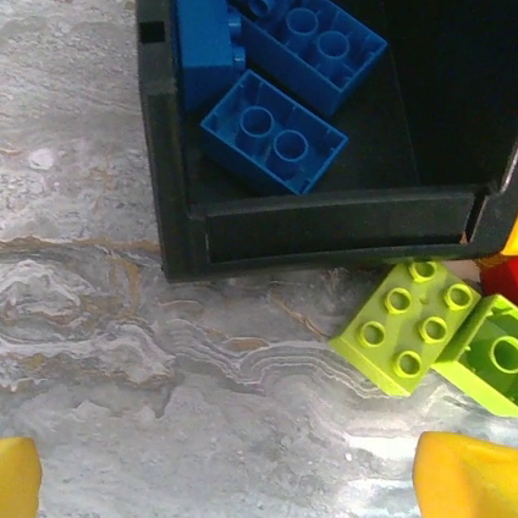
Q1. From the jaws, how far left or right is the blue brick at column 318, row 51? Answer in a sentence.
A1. I need to move sideways to line up with the blue brick at column 318, row 51, and the move is 1.5 in right.

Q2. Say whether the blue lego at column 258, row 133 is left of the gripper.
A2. No.

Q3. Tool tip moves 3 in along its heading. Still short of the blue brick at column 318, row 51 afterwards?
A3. Yes.

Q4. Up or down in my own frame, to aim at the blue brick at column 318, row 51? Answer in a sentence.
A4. In my own camera frame, to point at the blue brick at column 318, row 51 I have to go up.

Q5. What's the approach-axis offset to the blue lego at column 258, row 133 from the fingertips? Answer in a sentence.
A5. Only counting the approach direction, the blue lego at column 258, row 133 is forward of the fingertip plane by 5.1 in.

